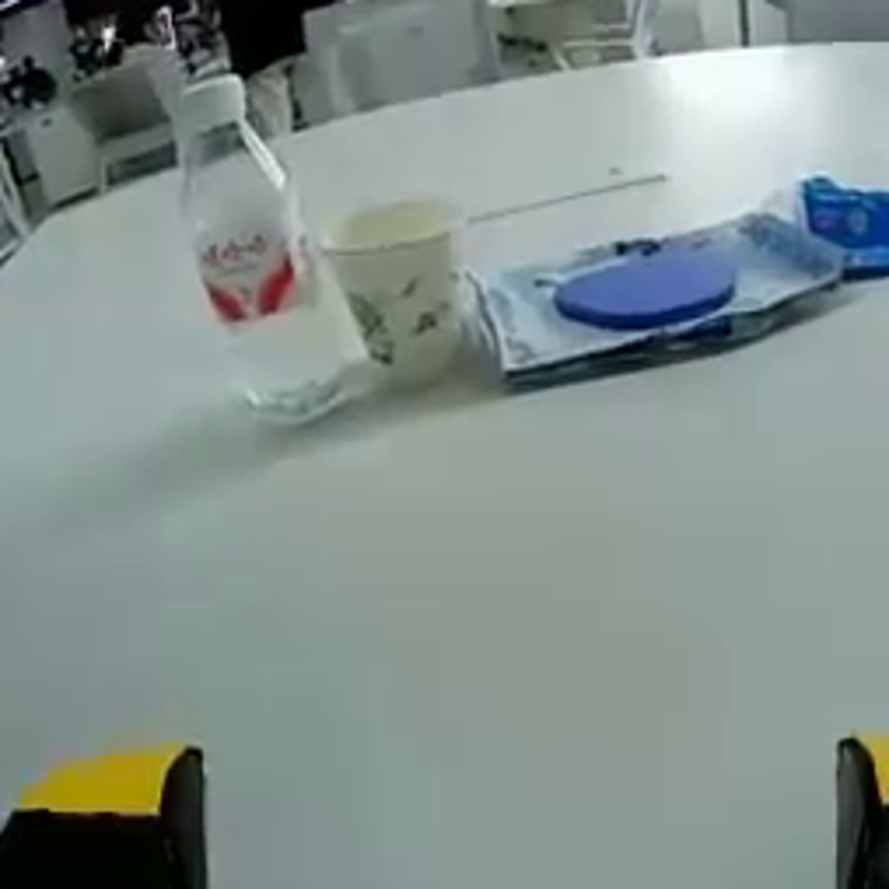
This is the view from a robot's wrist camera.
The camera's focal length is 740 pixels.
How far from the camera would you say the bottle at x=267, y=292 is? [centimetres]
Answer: 33.0 cm.
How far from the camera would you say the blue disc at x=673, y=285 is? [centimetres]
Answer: 41.3 cm.
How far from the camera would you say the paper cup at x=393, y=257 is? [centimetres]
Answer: 33.8 cm.
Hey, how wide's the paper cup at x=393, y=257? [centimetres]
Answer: 5.6 cm.
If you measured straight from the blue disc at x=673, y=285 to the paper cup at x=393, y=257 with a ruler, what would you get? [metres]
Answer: 0.165 m.
